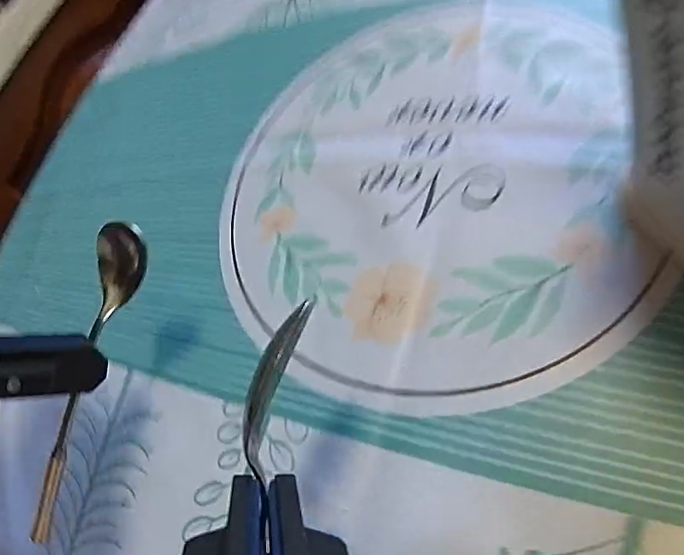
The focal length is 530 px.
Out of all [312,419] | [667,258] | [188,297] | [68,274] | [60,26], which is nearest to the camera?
[667,258]

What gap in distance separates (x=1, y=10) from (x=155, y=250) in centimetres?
46.3

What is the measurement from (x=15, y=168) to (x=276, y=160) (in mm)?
375

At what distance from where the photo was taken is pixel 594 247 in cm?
16.5

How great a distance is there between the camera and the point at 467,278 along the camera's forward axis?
7.16 inches

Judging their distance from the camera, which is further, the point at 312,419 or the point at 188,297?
the point at 188,297

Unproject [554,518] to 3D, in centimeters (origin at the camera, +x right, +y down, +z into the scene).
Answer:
(6.3, 6.5, 13.0)

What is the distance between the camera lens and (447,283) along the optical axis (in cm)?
18.5

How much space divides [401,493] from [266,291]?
0.10 meters

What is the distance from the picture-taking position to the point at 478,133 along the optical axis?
211 mm

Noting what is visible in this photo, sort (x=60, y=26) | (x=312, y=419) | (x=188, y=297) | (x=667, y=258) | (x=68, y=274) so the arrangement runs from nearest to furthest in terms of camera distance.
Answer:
(x=667, y=258) → (x=312, y=419) → (x=188, y=297) → (x=68, y=274) → (x=60, y=26)

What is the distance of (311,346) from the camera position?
197mm

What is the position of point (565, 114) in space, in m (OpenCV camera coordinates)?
(0.093, -0.069, 0.197)

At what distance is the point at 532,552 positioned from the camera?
0.420ft

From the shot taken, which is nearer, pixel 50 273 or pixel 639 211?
pixel 639 211

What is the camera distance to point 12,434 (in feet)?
0.85

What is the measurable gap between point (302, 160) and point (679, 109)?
7.12 inches

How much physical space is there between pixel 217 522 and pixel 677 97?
19.7cm

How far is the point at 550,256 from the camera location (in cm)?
17.2

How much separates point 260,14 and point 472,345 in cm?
29.2

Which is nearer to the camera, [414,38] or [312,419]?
[312,419]

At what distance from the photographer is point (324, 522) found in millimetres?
161

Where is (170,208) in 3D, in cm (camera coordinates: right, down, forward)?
(-9.5, -4.1, 28.5)
